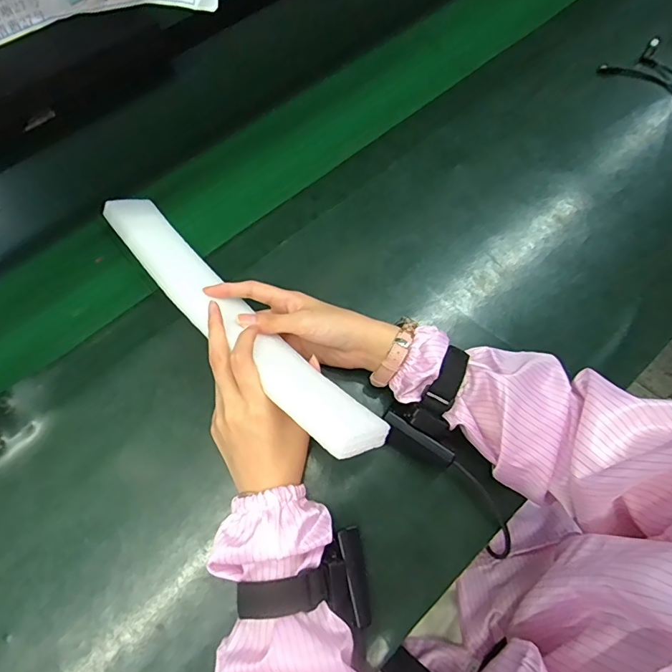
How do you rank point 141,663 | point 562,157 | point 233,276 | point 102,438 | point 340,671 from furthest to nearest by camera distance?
point 562,157 → point 233,276 → point 102,438 → point 141,663 → point 340,671

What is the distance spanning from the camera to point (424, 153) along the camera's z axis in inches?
21.02

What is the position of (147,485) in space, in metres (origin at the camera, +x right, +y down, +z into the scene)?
(-0.170, 0.133, 0.402)

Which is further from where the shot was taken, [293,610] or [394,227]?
[394,227]

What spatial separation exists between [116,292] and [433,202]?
36.2 centimetres

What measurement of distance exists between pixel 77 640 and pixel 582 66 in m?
0.839

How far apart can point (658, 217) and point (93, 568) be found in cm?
69.2

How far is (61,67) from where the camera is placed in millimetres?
531

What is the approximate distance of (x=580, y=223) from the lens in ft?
1.725

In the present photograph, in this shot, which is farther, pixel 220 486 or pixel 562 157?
pixel 562 157

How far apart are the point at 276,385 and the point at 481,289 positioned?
26.3cm

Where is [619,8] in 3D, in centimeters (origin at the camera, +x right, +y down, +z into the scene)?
(39.5, -46.0, 62.3)

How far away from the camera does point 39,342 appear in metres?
0.436

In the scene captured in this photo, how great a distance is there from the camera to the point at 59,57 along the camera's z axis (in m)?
0.524

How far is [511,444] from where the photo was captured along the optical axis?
37.4cm

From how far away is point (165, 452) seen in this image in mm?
413

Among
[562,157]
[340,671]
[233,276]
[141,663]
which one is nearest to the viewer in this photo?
[340,671]

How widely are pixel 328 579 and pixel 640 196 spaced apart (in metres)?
0.550

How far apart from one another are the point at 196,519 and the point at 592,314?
44.7 centimetres

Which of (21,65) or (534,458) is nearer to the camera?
(534,458)

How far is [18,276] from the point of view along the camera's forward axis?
47.9cm

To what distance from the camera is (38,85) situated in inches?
20.63

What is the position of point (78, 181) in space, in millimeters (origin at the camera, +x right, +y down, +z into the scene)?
(-364, -219, 608)
